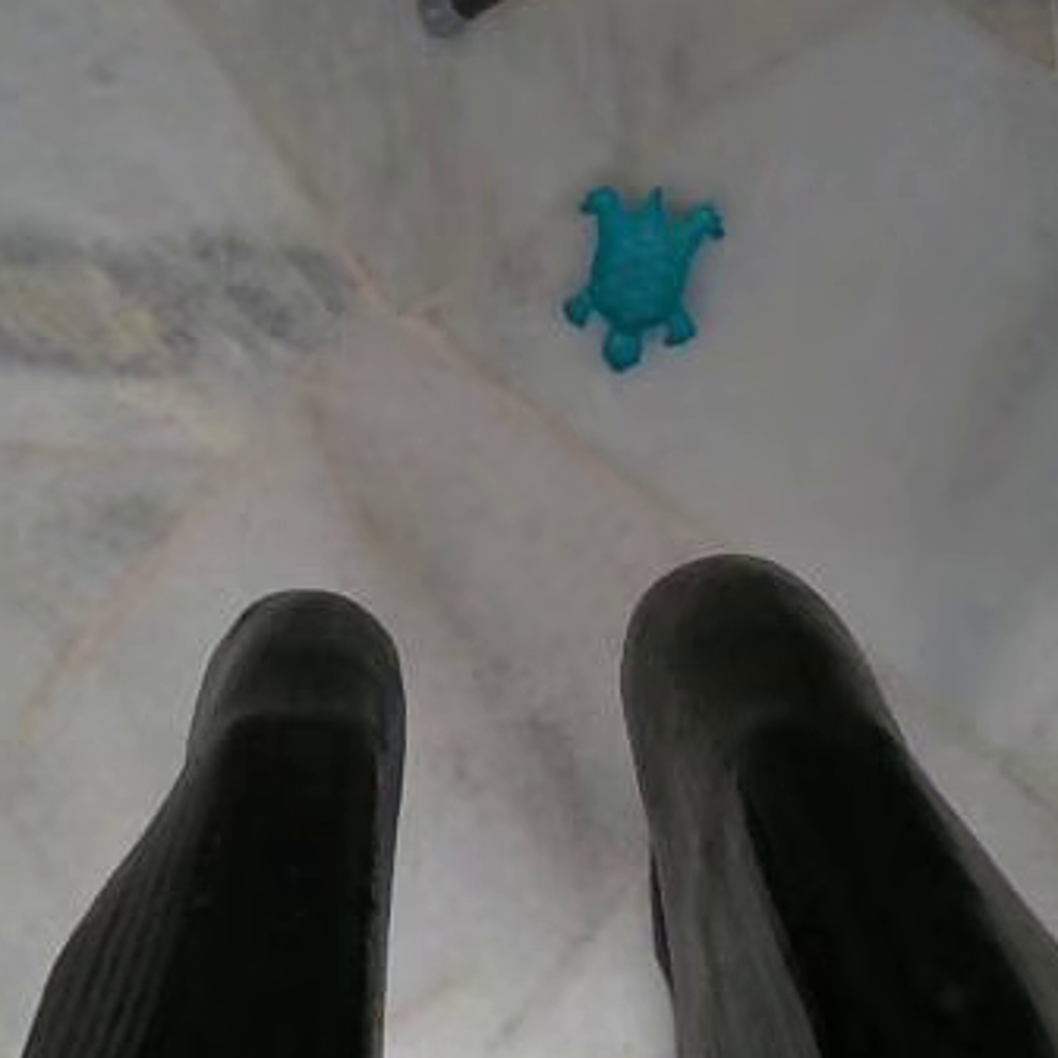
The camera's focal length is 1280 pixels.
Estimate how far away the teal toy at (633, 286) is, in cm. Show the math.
Actual size: about 9.3 cm
Edge pixels: (611, 366), (660, 190)
Apparent size = sqrt((660 - 611)^2 + (366 - 190)^2) = 183 px
Depth = focal length * actual size / apparent size = 1280 * 9.3 / 183 = 65.0 cm
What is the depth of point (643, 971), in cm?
66.0
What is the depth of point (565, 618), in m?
0.670
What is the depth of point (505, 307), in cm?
67.9
